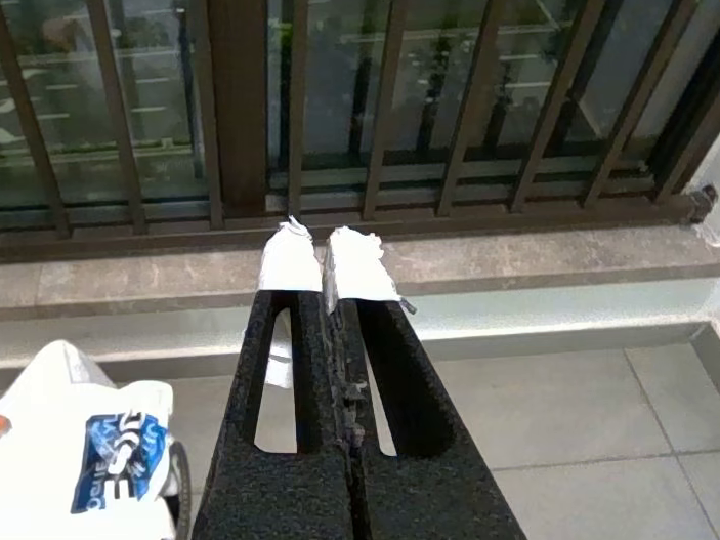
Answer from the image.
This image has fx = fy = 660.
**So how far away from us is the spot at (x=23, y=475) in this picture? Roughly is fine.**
It's about 78 cm away.

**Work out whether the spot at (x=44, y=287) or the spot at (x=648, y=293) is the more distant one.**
The spot at (x=648, y=293), I'd say.

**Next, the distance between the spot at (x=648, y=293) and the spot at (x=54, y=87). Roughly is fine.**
About 107 cm apart.

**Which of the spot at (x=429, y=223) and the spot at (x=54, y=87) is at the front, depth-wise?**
Looks like the spot at (x=54, y=87).

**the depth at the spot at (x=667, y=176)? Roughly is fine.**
119 cm or so.

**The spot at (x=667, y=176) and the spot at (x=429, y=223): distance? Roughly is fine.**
That's roughly 40 cm.

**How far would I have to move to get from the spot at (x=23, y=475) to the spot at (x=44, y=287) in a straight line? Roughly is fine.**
Roughly 36 cm.

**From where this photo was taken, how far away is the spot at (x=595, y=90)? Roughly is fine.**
106 cm, roughly.

